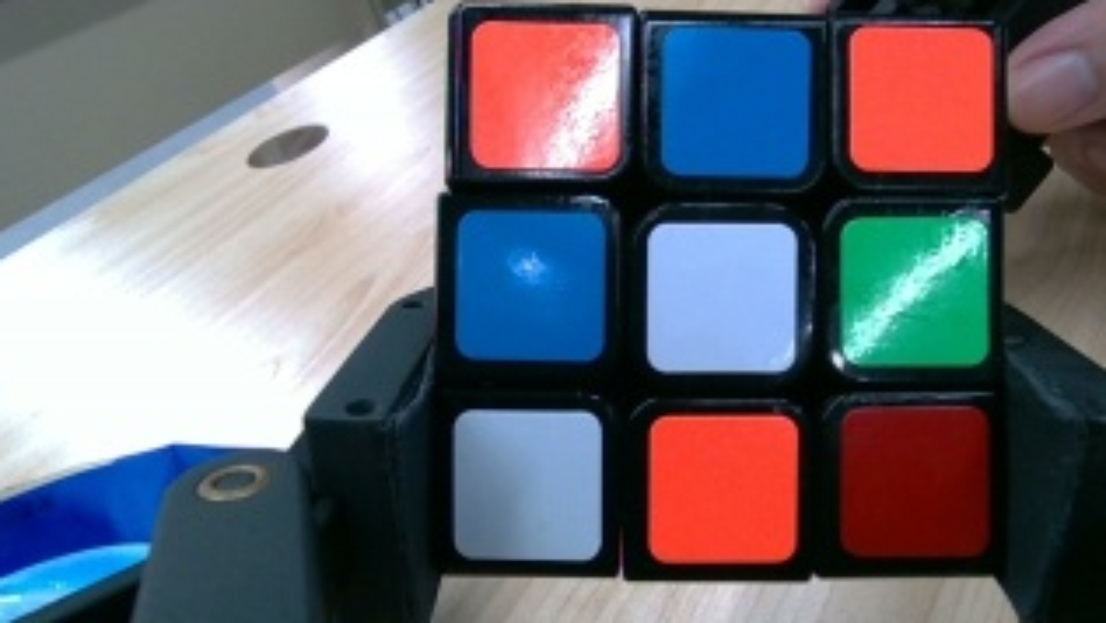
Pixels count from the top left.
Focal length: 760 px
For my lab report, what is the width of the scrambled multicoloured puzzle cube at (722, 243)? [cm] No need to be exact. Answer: 6 cm.
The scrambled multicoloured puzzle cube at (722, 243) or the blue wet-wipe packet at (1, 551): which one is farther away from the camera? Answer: The blue wet-wipe packet.
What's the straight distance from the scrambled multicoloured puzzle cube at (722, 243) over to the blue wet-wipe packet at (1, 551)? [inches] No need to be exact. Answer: 8 in.
